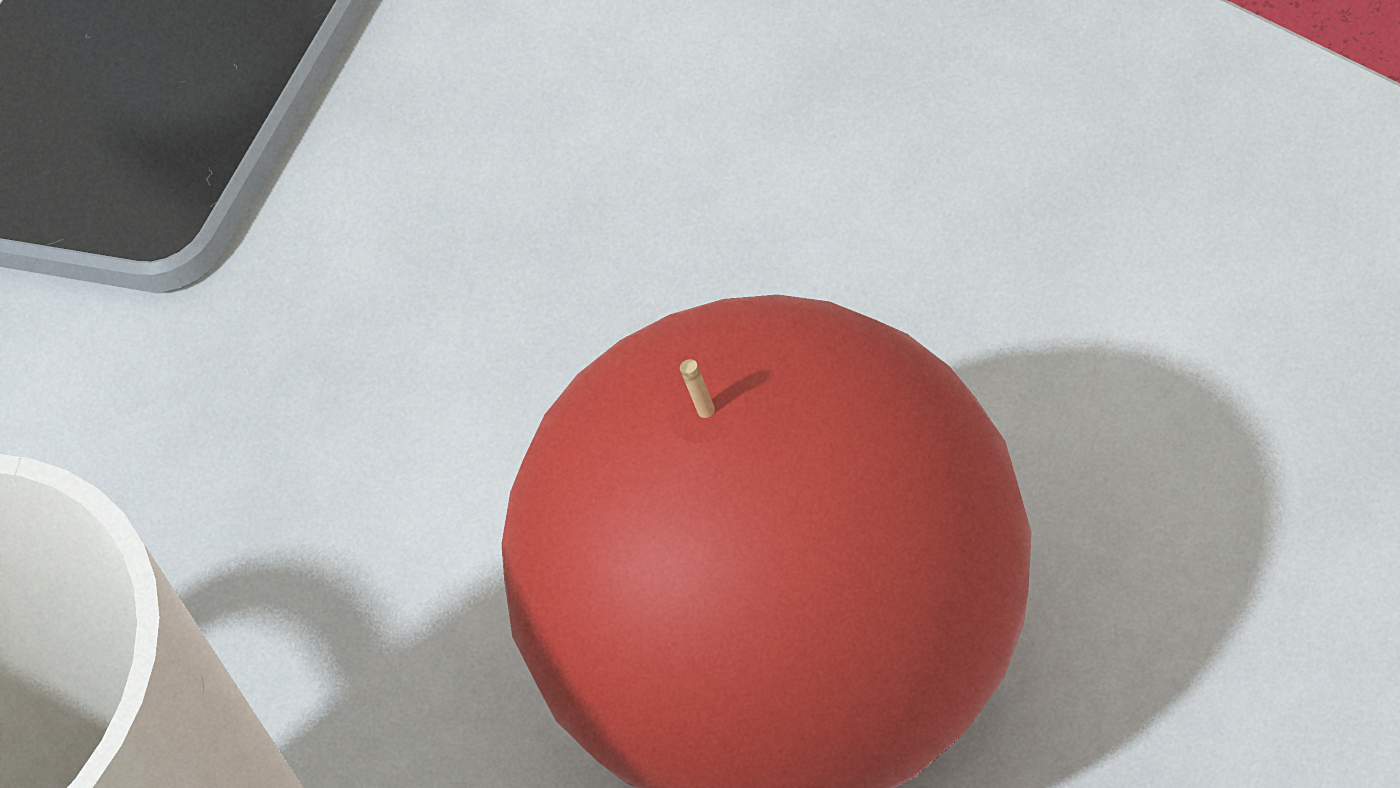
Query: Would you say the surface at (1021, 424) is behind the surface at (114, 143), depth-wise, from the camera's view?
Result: No.
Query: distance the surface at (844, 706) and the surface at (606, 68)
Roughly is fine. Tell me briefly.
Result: About 19 centimetres.
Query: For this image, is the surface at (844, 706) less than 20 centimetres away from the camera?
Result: No.
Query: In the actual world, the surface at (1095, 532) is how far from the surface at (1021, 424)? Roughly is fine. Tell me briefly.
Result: That's roughly 3 centimetres.
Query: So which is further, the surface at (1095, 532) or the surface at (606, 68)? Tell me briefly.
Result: Farther: the surface at (606, 68)
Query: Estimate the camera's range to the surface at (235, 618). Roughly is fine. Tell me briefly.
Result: The depth is 56 centimetres.
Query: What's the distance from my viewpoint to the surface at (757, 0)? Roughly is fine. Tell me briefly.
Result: 62 centimetres or so.
